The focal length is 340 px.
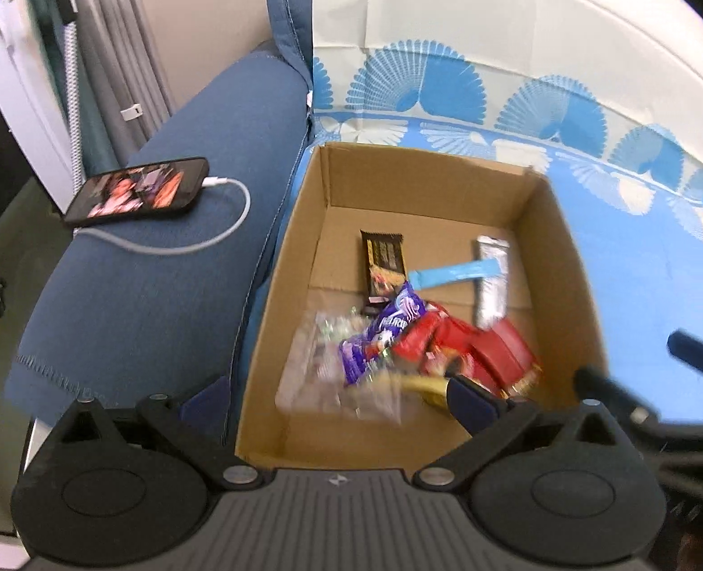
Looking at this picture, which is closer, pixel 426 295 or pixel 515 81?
pixel 426 295

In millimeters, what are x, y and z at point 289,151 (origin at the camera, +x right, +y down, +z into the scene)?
(-90, -198, 459)

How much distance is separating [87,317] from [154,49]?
2.863 feet

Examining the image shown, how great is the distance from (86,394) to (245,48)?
85.7cm

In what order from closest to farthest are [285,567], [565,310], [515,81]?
[285,567]
[565,310]
[515,81]

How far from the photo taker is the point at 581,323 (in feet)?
0.846

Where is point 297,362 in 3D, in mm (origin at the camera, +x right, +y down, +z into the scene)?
(-48, 68, 289)

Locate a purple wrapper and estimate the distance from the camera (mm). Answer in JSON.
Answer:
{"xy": [386, 333], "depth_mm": 302}

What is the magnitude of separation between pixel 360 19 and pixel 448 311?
20.32 inches

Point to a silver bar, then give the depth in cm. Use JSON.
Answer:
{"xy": [493, 279], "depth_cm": 36.5}

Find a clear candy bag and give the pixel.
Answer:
(323, 356)

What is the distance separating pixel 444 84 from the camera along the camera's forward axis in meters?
0.531

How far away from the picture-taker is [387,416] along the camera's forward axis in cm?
26.2

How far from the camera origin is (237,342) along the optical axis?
319 mm

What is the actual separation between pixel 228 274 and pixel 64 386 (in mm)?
180

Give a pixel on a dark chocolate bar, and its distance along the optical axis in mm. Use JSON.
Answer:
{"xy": [383, 261], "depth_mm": 364}

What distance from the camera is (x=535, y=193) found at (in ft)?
1.198

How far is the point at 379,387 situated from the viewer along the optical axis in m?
0.283

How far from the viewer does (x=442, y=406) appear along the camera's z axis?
0.935ft

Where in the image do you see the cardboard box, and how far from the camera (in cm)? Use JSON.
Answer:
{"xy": [570, 275], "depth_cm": 28.8}

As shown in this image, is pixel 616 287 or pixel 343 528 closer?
pixel 343 528

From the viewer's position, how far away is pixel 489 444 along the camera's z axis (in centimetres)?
6.9
